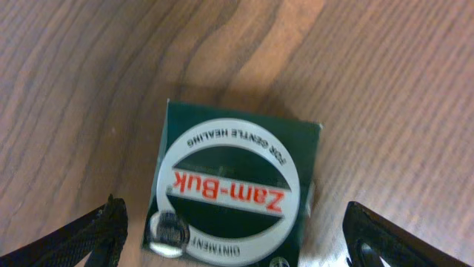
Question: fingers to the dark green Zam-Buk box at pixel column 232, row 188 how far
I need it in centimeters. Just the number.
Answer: 1.4

